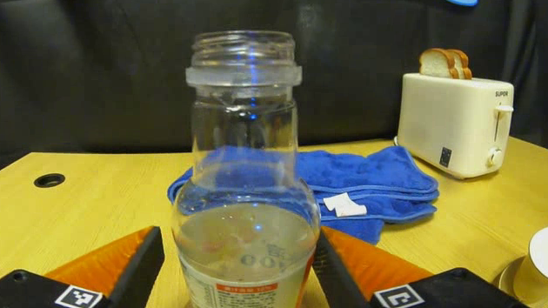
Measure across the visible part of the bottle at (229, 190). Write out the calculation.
True span ≈ 5.3 cm
Edge pixels: (179, 190), (310, 190)
Span in pixels = 310 - 179 = 131 px
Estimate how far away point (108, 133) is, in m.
0.458
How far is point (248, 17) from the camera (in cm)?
39.8
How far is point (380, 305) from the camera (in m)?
0.061
